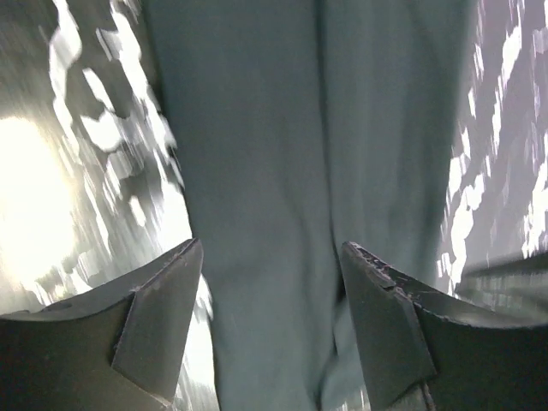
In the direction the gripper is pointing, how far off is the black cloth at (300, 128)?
Approx. 10 centimetres.
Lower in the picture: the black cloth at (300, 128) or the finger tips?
The finger tips are lower in the picture.
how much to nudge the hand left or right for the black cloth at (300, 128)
2 centimetres to the right, approximately.
